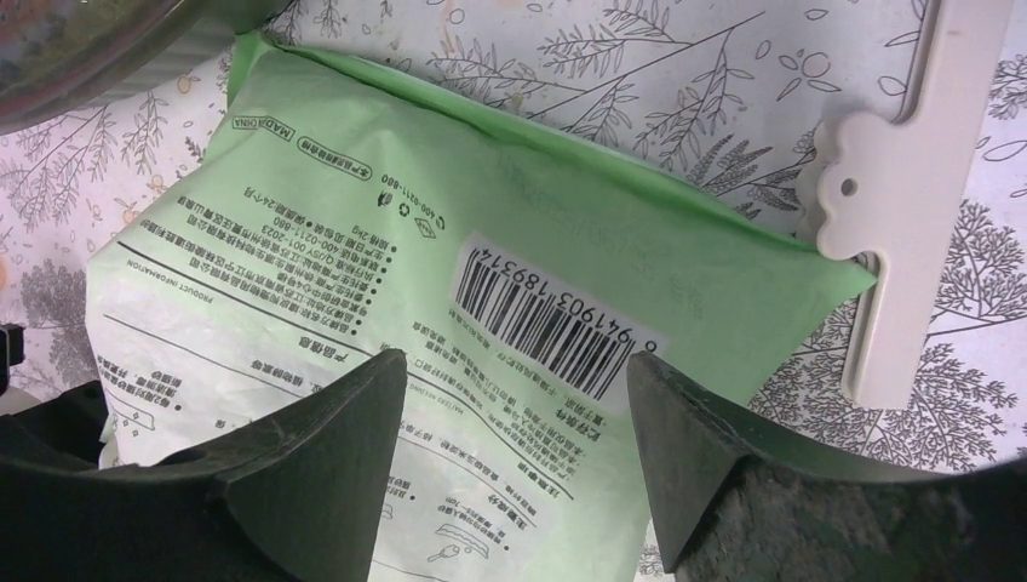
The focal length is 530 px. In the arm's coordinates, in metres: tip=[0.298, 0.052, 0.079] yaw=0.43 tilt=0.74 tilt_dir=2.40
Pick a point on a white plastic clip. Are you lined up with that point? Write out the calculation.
White plastic clip: at (882, 182)
Going straight down, the gripper lands at: (544, 336)
Gap right in the image ≈ 0.102 m
Gap up in the image ≈ 0.049 m
Image right, in the arm's axes = (cos(yaw), sin(yaw)) = (cos(0.43), sin(0.43)) = (0.909, 0.417)
Image up, in the arm's axes = (-sin(yaw), cos(yaw)) = (-0.417, 0.909)
Move = gap right * image right + gap up * image up = 0.102 * (0.909, 0.417) + 0.049 * (-0.417, 0.909) = (0.072, 0.087) m
Goal = tip + move = (0.298, 0.052) + (0.072, 0.087) = (0.370, 0.139) m
Length of the move = sqrt(0.072^2 + 0.087^2) = 0.113 m
Lined up (within 0.02 m)? 0.113 >= 0.02, so no
